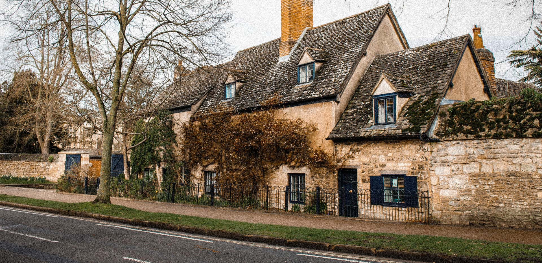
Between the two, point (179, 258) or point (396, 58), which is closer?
point (179, 258)

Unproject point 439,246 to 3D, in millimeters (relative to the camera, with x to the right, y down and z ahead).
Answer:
(3647, 2489, 8688)

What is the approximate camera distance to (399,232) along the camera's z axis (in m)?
11.1

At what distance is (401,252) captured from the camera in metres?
8.39

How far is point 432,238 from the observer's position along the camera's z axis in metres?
9.73

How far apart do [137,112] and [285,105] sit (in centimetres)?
1152

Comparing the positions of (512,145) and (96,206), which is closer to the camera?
(512,145)

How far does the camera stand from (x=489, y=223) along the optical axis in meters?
12.6

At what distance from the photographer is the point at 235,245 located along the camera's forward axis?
9406 millimetres

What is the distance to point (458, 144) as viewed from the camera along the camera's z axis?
13.5 metres

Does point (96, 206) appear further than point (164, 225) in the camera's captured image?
Yes

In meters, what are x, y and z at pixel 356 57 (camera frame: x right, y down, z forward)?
(3.93, -3.39, 18.41)

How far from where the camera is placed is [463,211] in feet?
43.2

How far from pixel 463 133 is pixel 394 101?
10.4ft

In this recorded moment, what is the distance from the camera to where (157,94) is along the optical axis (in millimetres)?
29391

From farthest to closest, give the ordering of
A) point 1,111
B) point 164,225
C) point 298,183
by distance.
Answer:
point 1,111 > point 298,183 > point 164,225

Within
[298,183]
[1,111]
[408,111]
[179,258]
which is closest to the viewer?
[179,258]

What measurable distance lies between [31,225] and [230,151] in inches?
401

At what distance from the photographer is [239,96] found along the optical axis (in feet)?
74.9

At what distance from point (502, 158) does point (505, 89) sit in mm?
14860

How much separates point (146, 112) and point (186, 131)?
11.6ft

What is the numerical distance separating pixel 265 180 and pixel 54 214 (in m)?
9.19

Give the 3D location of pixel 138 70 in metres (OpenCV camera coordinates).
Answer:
(-7.02, -3.25, 21.28)
